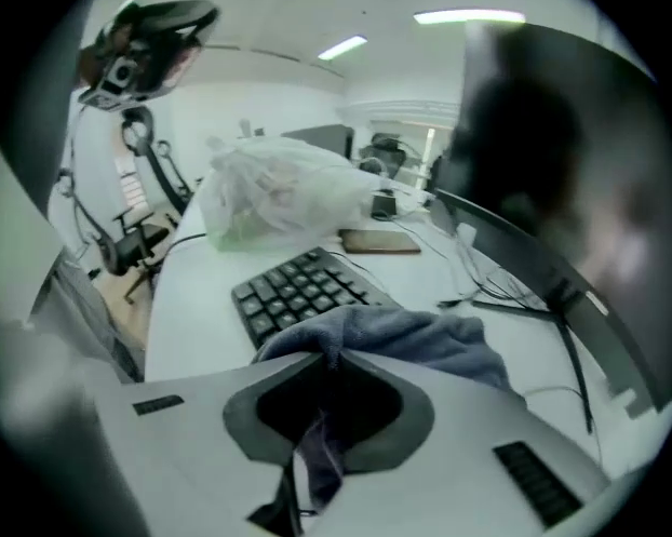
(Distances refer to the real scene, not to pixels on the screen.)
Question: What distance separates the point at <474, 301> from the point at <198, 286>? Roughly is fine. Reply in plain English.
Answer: The distance separating the point at <474, 301> and the point at <198, 286> is roughly 15 inches.

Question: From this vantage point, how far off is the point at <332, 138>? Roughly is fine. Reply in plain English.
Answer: The point at <332, 138> has a depth from the camera of 23 inches.

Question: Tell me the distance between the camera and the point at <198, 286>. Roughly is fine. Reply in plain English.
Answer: Looking through the camera, the point at <198, 286> is about 7 inches away.

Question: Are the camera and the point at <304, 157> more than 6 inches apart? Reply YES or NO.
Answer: YES

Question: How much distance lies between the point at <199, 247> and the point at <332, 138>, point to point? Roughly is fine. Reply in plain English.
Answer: As the crow flies, the point at <199, 247> to the point at <332, 138> is 25 inches.

